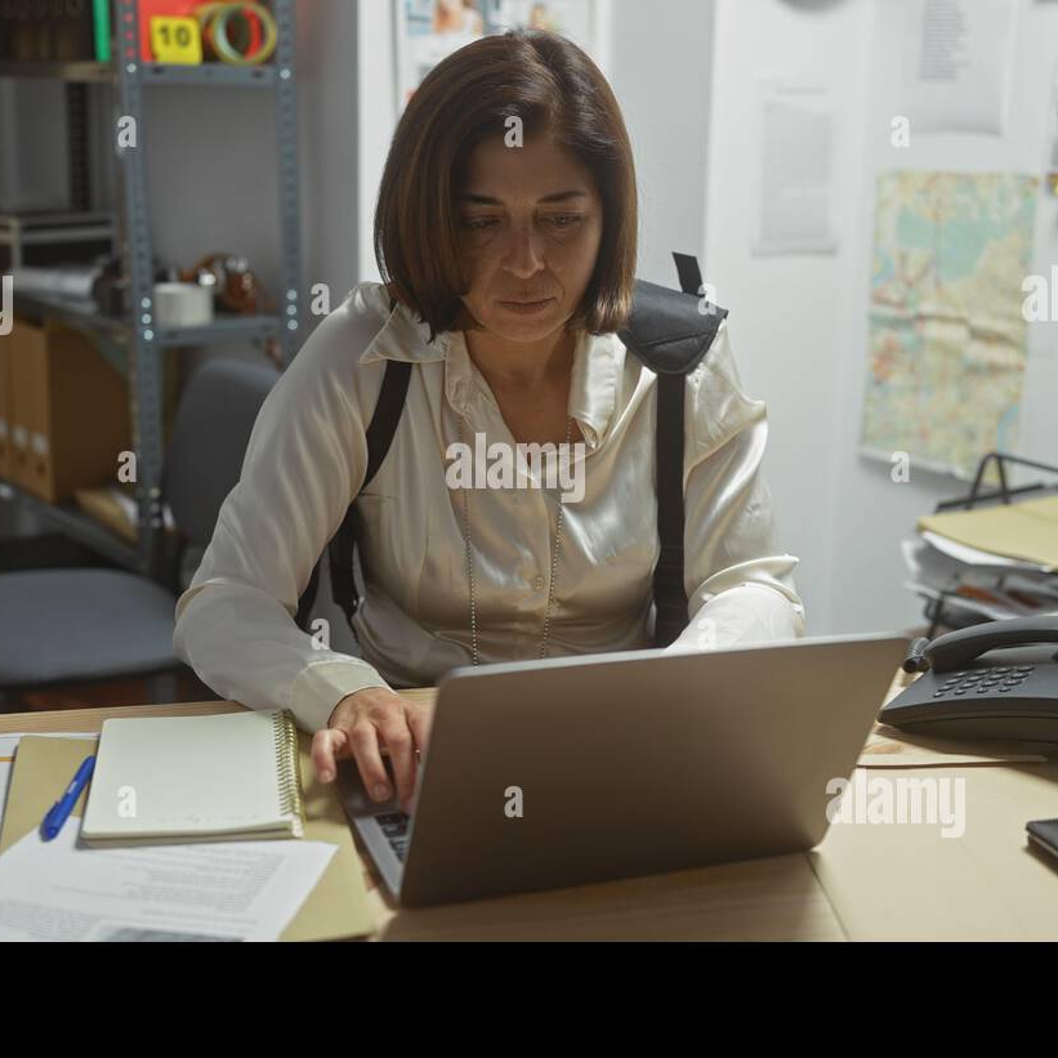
sensor-to-spiral notebook distance ... 1.74 metres
real distance the spiral notebook located at (x=195, y=781) to the laptop located at (x=625, y=766) ... 0.36 metres
the laptop longest dimension ... 0.37 metres
the laptop vs the gold necklace farther ... The gold necklace
